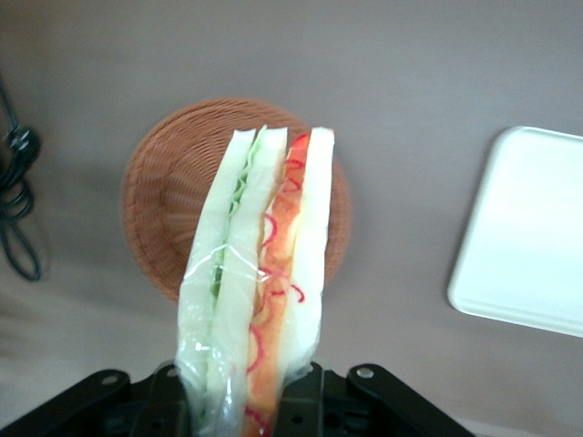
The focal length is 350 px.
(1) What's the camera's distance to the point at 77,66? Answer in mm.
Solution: 474mm
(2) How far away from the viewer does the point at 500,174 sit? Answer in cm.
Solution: 46.7cm
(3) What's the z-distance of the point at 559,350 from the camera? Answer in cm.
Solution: 51.9cm
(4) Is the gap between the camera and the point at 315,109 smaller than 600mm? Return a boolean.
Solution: true
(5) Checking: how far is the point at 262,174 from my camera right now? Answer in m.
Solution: 0.145m
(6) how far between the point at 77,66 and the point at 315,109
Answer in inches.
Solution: 12.8in
